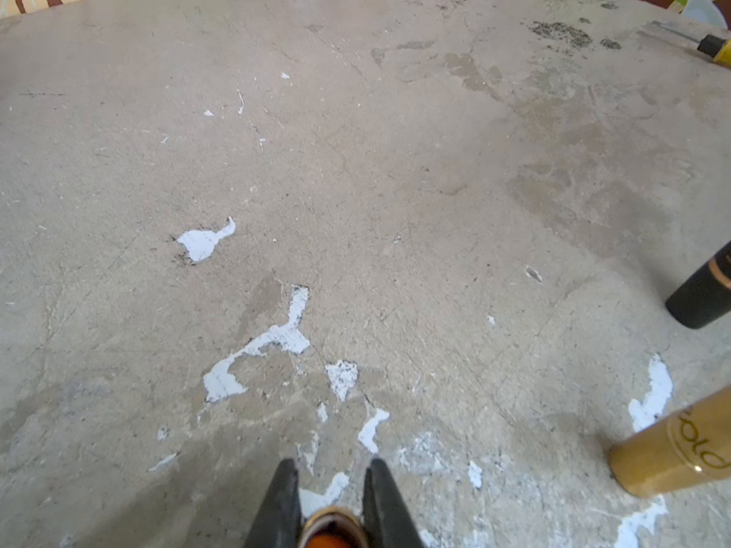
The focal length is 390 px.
Q1. Quick one: depth of point column 594, row 222 (meters)?
A1. 0.237 meters

Q2. Quick one: depth of point column 156, row 404 (meters)?
A2. 0.150 meters

Q3. Quick one: depth of point column 0, row 206 (meters)?
A3. 0.196 meters

Q4. Quick one: depth of point column 550, row 82 (meters)?
A4. 0.330 meters

Q5. Quick one: depth of point column 281, row 351 (meters)?
A5. 0.169 meters

Q6. Quick one: depth of point column 265, row 441 (meters)?
A6. 0.148 meters

